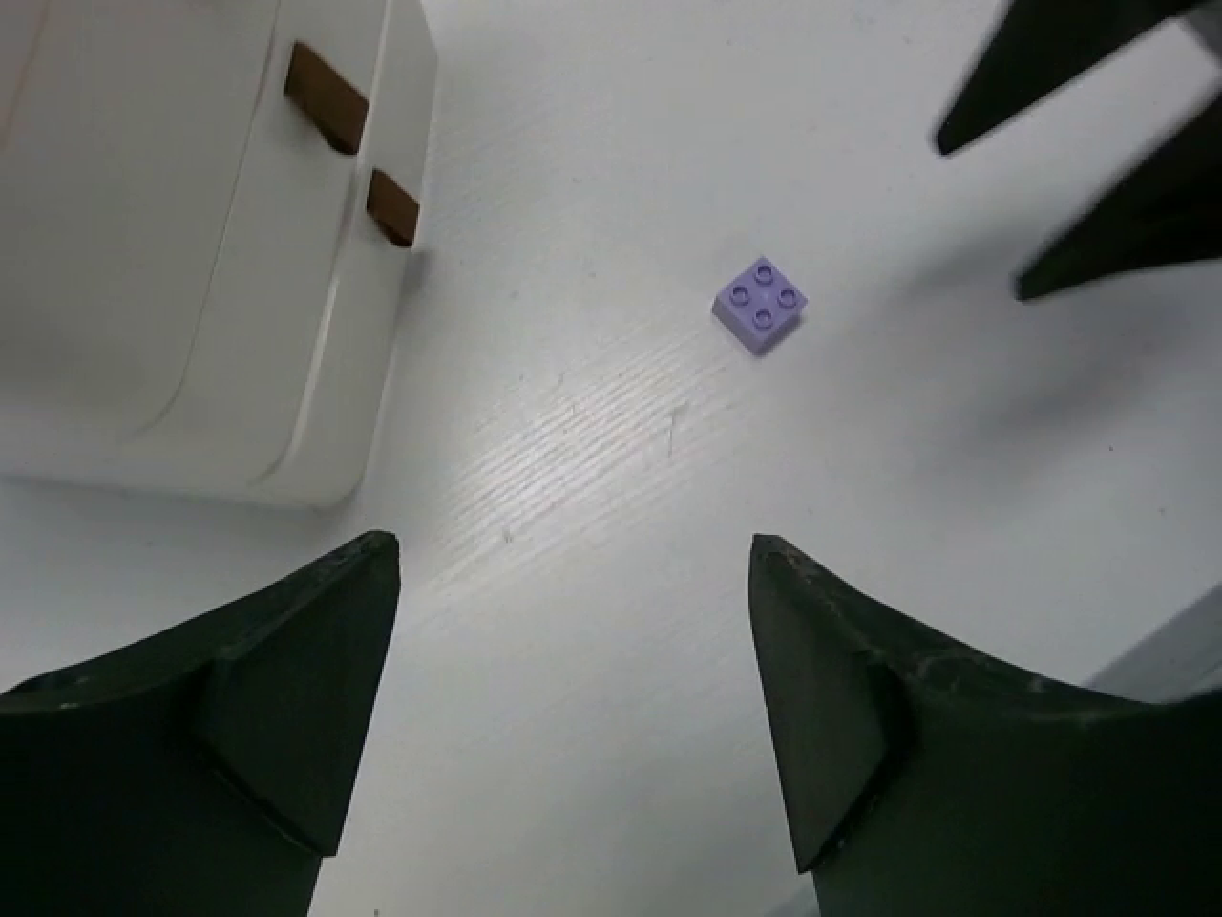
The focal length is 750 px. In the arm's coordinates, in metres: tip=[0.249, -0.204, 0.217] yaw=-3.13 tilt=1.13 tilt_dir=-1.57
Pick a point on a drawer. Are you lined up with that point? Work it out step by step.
Drawer: at (128, 96)
Going straight down, the gripper lands at: (581, 610)
Offset right in the image ≈ -0.107 m
Offset up in the image ≈ 0.108 m
Image right, in the arm's axes = (cos(yaw), sin(yaw)) = (cos(-3.13), sin(-3.13)) = (-1.000, -0.012)
Image up, in the arm's axes = (-sin(yaw), cos(yaw)) = (0.012, -1.000)
Move = offset right × image right + offset up × image up = -0.107 × (-1.000, -0.012) + 0.108 × (0.012, -1.000) = (0.108, -0.107) m
Goal = tip + move = (0.249, -0.204) + (0.108, -0.107) = (0.357, -0.311) m
Distance to move = √(0.108² + (-0.107)²) = 0.152 m
Lined up (within 0.02 m)? 0.152 ≥ 0.02, so no
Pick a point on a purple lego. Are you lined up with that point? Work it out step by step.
Purple lego: at (760, 306)
Going straight down, the gripper lands at: (581, 610)
Offset right in the image ≈ 0.086 m
Offset up in the image ≈ 0.140 m
Image right, in the arm's axes = (cos(yaw), sin(yaw)) = (cos(-3.13), sin(-3.13)) = (-1.000, -0.012)
Image up, in the arm's axes = (-sin(yaw), cos(yaw)) = (0.012, -1.000)
Move = offset right × image right + offset up × image up = 0.086 × (-1.000, -0.012) + 0.140 × (0.012, -1.000) = (-0.084, -0.141) m
Goal = tip + move = (0.249, -0.204) + (-0.084, -0.141) = (0.165, -0.345) m
Distance to move = √((-0.084)² + (-0.141)²) = 0.164 m
Lined up (within 0.02 m)? 0.164 ≥ 0.02, so no
